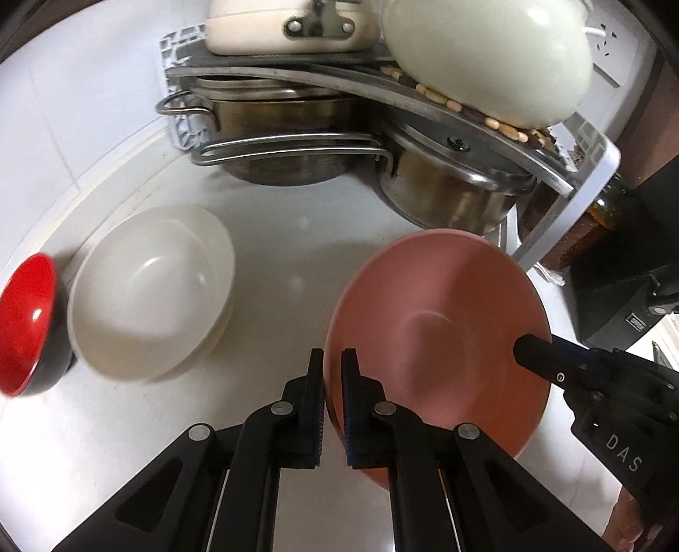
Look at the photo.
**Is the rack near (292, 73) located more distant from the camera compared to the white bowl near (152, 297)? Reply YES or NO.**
NO

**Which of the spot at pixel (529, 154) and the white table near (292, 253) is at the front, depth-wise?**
spot at pixel (529, 154)

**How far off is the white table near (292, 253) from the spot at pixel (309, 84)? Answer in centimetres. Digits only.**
12.5

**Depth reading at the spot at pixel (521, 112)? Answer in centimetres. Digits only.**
10.6

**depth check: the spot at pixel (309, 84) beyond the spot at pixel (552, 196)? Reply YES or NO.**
NO

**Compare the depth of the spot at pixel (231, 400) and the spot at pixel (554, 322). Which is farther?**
spot at pixel (554, 322)

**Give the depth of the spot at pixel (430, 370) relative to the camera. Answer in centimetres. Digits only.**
14.6

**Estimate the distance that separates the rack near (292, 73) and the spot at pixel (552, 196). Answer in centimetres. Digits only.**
24.0

